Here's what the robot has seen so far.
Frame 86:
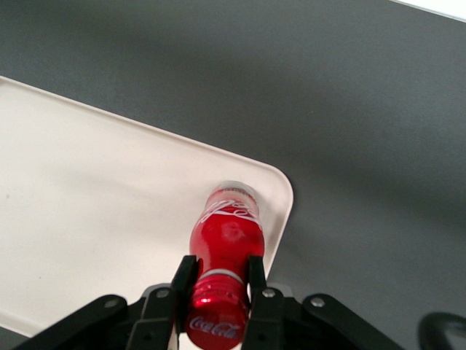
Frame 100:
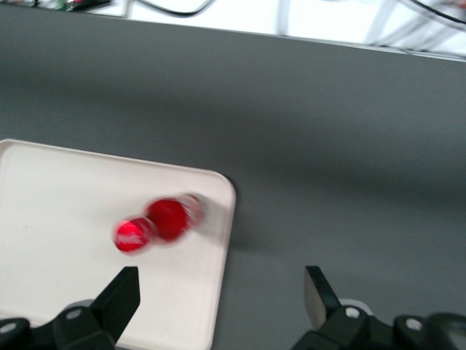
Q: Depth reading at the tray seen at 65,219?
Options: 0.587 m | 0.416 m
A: 0.416 m
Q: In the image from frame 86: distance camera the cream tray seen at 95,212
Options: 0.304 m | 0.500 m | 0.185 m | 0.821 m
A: 0.304 m
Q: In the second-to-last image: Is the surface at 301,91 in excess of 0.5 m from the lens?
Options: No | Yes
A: No
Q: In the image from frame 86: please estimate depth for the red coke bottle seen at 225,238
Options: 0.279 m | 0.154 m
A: 0.154 m
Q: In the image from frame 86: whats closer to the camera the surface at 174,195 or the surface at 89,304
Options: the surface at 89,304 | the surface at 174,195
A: the surface at 89,304
